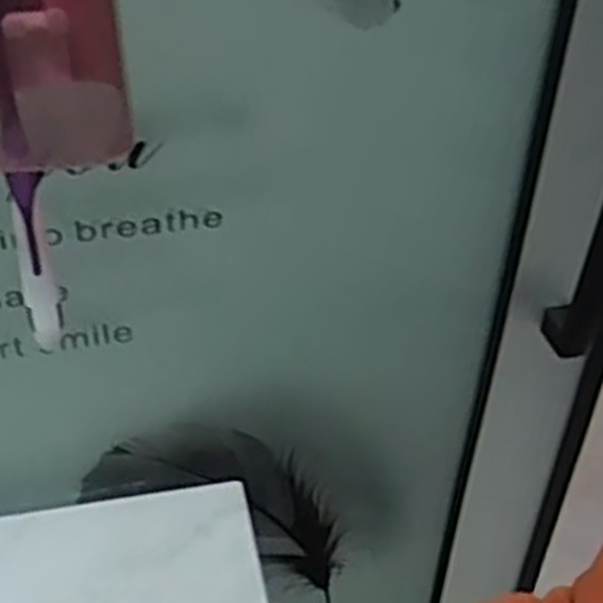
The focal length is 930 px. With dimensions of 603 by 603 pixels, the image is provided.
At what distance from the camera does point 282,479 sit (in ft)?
2.247

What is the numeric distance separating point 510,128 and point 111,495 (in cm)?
36.5

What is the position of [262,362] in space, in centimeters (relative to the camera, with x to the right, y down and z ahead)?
(-2.9, 4.6, 69.7)

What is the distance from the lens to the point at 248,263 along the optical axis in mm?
635

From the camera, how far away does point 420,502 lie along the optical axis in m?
0.790

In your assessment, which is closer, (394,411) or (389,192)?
(389,192)

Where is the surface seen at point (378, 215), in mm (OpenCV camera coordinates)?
(51, -58, 625)

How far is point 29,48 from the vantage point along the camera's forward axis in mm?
344

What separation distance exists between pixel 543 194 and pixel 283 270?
18.0cm

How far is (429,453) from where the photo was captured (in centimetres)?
77.2

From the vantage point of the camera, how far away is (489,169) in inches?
23.71

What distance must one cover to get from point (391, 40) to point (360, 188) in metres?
0.128

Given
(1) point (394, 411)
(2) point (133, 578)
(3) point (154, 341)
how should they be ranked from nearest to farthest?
(2) point (133, 578) → (3) point (154, 341) → (1) point (394, 411)

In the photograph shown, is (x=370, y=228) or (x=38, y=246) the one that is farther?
(x=370, y=228)

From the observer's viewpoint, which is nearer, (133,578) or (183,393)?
(133,578)

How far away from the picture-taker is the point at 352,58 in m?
0.498

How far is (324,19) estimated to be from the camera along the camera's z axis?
472 millimetres

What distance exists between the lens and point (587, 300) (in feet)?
2.257

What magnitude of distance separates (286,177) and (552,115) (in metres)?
0.166

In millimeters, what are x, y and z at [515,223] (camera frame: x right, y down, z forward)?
(147, -54, 645)

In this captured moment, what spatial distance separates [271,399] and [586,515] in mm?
1275

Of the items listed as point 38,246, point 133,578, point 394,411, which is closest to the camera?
point 38,246

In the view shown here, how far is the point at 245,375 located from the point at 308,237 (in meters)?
0.130
